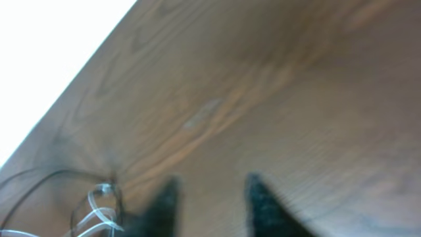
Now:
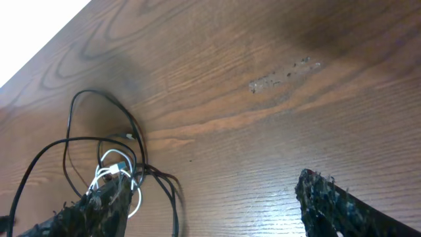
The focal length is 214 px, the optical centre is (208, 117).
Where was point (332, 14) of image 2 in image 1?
[217, 69]
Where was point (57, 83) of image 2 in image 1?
[39, 169]
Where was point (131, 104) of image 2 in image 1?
[105, 166]
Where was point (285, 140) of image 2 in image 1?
[214, 157]
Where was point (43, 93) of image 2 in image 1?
[27, 182]
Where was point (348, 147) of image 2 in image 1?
[251, 148]
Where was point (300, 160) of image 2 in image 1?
[227, 167]
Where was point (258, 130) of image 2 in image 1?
[196, 155]
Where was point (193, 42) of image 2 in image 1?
[140, 107]
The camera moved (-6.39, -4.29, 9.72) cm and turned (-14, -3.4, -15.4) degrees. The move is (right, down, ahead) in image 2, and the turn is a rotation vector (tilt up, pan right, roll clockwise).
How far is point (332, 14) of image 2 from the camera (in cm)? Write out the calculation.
In image 1: (217, 69)
Lens distortion: small
Corrected for the turn = (217, 69) rotated by (14, 3.4, 15.4) degrees = (252, 16)
Parallax in x = 252 - 332 = -80 px
Pixels from centre = 252 - 208 = 44 px
Depth = (focal length × move right - pixels from centre × move ahead) / parallax = (214 × (-6.39) - 44 × 9.72) / (-80) = (-1367.46 - 427.68) / (-80) = -1795.14 / (-80) = 22.4 cm
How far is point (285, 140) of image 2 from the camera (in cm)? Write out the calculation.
In image 1: (214, 157)
Lens distortion: small
Corrected for the turn = (214, 157) rotated by (14, 3.4, 15.4) degrees = (223, 107)
Parallax in x = 223 - 285 = -62 px
Pixels from centre = 223 - 208 = 15 px
Depth = (focal length × move right - pixels from centre × move ahead) / parallax = (214 × (-6.39) - 15 × 9.72) / (-62) = (-1367.46 - 145.8) / (-62) = -1513.26 / (-62) = 24.4 cm
